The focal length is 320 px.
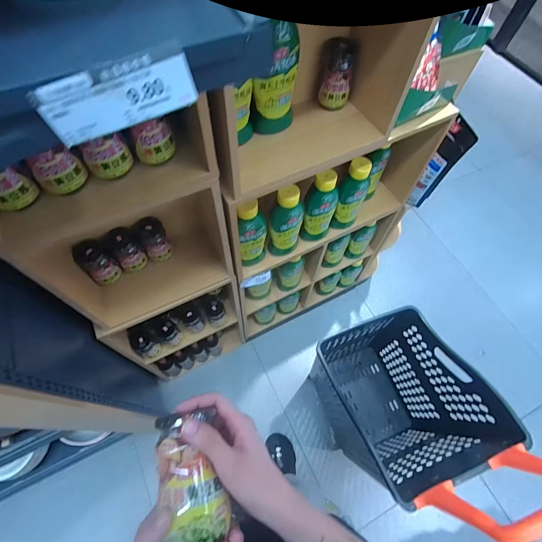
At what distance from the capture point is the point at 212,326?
1157mm

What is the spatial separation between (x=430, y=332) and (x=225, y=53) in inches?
41.83

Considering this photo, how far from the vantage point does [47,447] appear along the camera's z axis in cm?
113.8

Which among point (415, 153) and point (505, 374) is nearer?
point (415, 153)

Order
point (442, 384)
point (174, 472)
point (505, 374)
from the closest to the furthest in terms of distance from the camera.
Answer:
point (174, 472) → point (442, 384) → point (505, 374)

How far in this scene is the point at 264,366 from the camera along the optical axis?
1.499 m

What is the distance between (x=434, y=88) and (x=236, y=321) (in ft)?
3.073

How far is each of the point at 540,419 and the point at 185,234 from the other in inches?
70.74

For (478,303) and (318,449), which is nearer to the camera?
(318,449)

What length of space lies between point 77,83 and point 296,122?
1.934 feet

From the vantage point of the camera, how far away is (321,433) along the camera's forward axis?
137.3cm

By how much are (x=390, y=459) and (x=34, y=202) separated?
1.171 meters

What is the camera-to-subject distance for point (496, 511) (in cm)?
128.3

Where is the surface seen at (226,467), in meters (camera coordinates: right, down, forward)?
(-0.043, 0.193, 0.313)

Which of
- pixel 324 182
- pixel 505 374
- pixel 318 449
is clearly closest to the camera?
pixel 324 182

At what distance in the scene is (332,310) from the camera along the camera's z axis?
5.416 ft

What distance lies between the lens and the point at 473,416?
3.192ft

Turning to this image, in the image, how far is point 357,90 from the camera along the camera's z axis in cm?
71.4

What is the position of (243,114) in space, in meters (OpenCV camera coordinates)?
(-0.054, -0.306, 0.625)

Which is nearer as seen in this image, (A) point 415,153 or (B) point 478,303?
(A) point 415,153

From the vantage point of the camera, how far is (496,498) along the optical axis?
1.294 meters

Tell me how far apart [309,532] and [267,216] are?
2.142ft

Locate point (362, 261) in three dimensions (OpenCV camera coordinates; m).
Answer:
(0.409, -0.045, 1.431)
